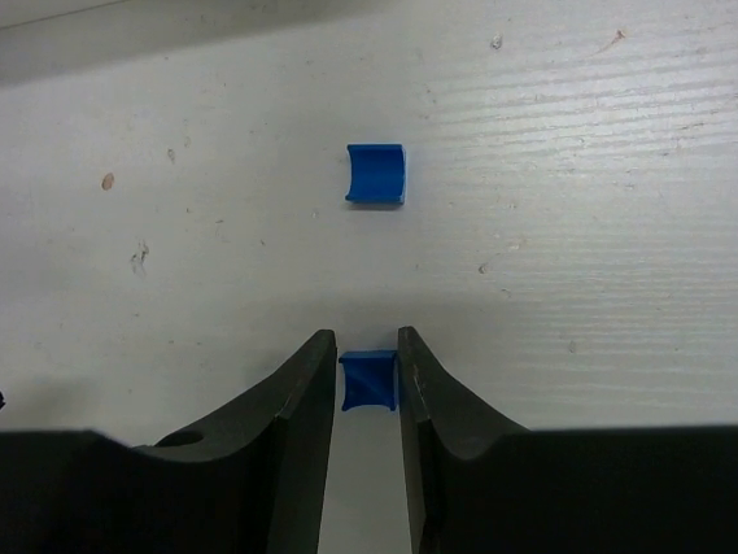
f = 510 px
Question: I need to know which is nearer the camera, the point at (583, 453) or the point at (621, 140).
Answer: The point at (583, 453)

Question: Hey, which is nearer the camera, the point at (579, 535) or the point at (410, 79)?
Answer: The point at (579, 535)

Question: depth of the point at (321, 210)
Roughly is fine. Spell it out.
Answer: Six inches

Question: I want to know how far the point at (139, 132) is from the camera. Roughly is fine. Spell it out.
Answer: Seven inches

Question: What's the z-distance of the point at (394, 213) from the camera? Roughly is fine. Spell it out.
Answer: Six inches

